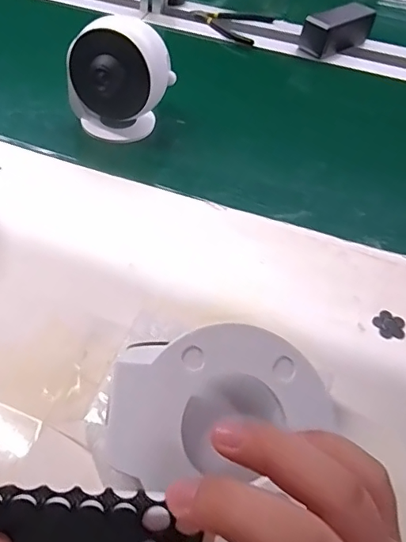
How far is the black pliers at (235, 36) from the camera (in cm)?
84.1
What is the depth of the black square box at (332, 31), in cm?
77.9
